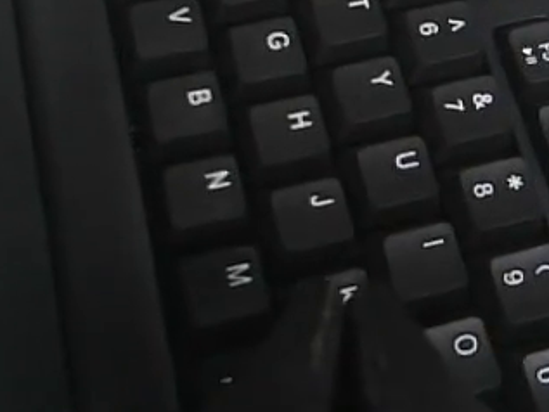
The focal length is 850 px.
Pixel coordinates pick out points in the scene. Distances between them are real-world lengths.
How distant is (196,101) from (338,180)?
3.3cm

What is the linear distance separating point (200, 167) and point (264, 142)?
0.045ft

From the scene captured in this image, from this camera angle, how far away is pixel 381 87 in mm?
176

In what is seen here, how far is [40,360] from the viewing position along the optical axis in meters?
0.16

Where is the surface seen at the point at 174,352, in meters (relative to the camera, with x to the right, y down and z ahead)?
(-0.018, 0.026, 0.159)

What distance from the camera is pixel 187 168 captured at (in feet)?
0.56

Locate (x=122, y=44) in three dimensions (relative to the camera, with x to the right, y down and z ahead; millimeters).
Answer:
(-32, -34, 180)

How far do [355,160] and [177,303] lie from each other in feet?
0.15

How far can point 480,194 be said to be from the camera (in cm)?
16.8

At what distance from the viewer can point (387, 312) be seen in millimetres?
106

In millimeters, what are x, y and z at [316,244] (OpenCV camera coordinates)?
(8, 7, 165)

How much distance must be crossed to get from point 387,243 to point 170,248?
0.04 metres

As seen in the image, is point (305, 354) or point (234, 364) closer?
point (305, 354)

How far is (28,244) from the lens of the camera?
0.17 meters

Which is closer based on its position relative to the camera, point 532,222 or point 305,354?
point 305,354

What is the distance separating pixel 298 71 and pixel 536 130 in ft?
0.17

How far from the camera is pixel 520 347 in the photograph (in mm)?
160

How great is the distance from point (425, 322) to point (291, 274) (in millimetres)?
27

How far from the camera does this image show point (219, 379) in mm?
157

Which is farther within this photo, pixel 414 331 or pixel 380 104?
pixel 380 104

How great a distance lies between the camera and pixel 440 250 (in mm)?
164
